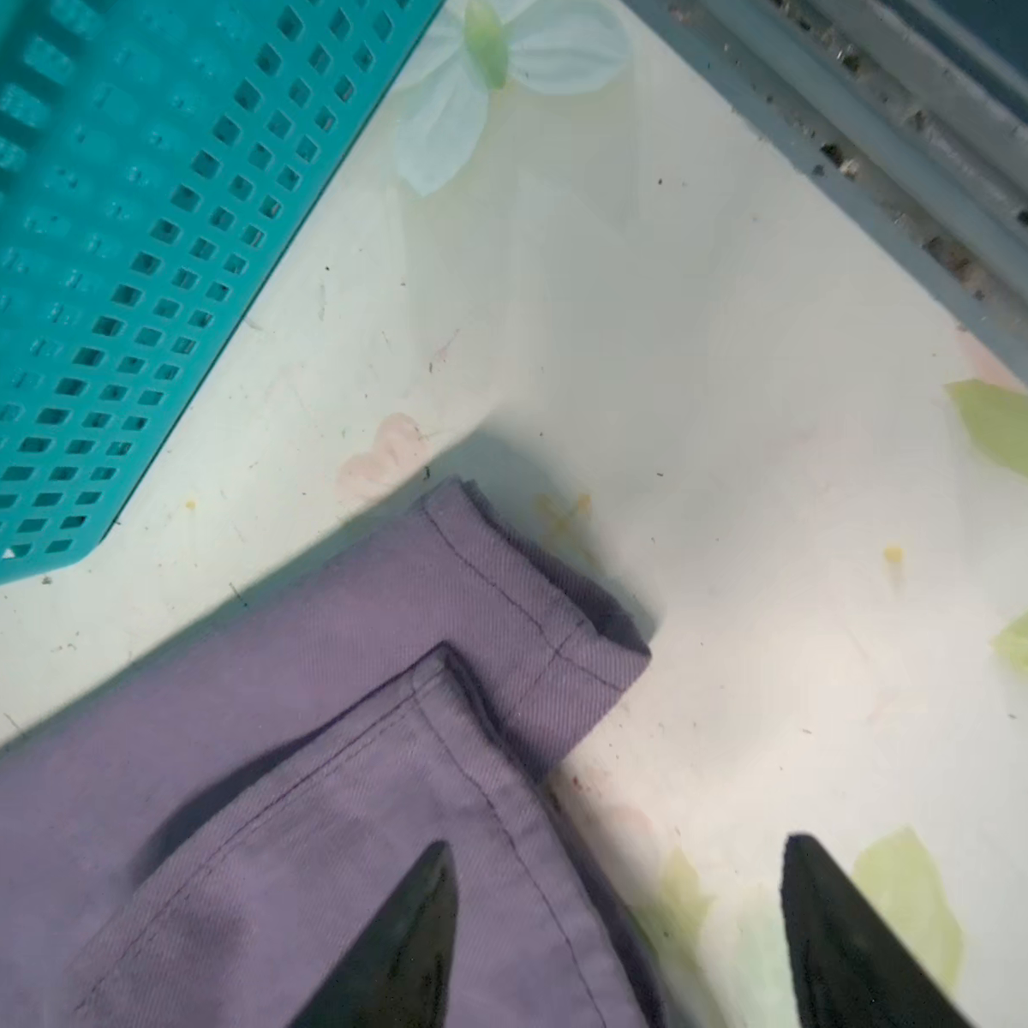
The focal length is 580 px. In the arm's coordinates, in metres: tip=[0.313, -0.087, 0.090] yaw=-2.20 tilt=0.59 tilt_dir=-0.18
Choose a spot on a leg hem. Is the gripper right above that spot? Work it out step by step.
Leg hem: at (488, 676)
Where the gripper would land: (680, 725)
Gap right in the picture: about -0.061 m
Gap up in the picture: about 0.011 m
Picture right, in the arm's axes = (cos(yaw), sin(yaw)) = (cos(-2.20), sin(-2.20)) = (-0.589, -0.808)
Picture up, in the arm's axes = (-sin(yaw), cos(yaw)) = (0.808, -0.589)
Move = gap right * picture right + gap up * picture up = -0.061 * (-0.589, -0.808) + 0.011 * (0.808, -0.589) = (0.045, 0.043) m
New position = tip + move = (0.313, -0.087) + (0.045, 0.043) = (0.358, -0.044) m
Distance to move = sqrt(0.045^2 + 0.043^2) = 0.062 m
Lined up (within 0.02 m)? 0.062 >= 0.02, so no
